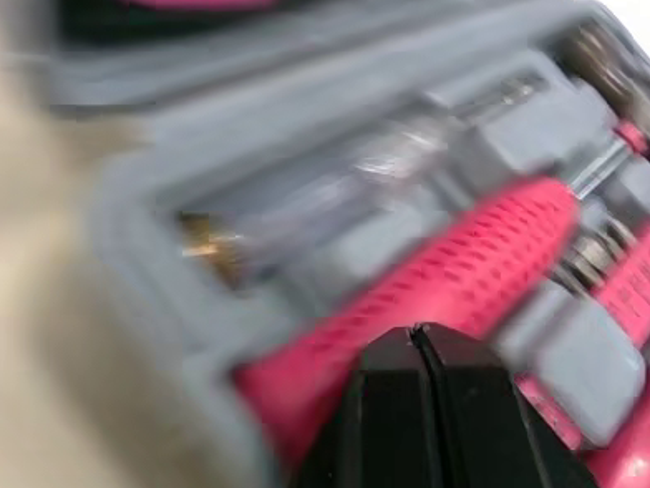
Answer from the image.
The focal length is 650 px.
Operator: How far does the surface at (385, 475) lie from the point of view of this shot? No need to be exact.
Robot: about 6 cm
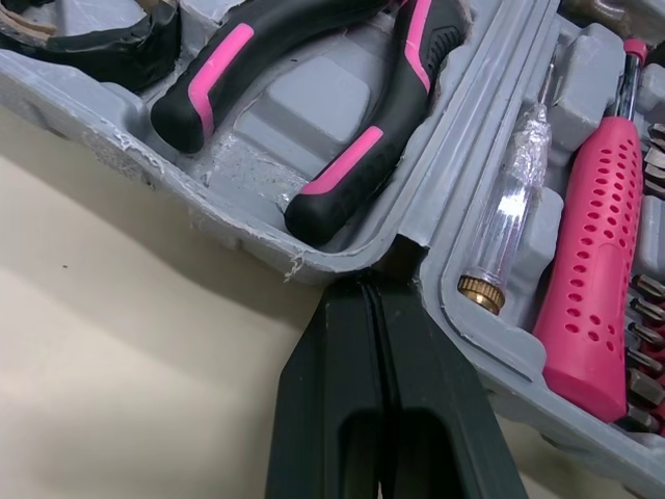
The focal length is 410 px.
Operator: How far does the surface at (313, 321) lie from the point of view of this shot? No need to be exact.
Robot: about 7 cm
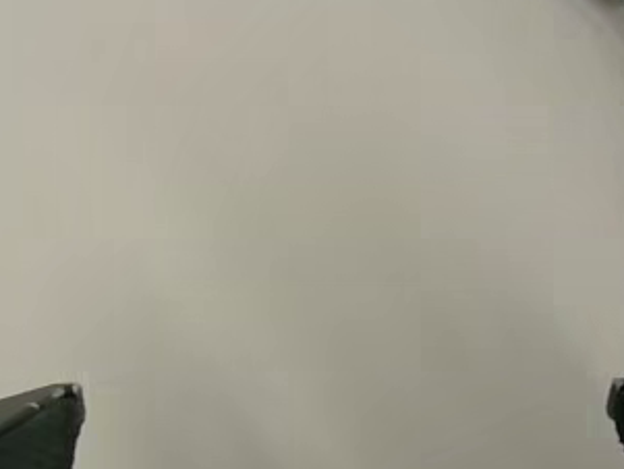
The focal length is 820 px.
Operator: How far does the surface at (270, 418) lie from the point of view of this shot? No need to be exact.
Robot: about 16 cm
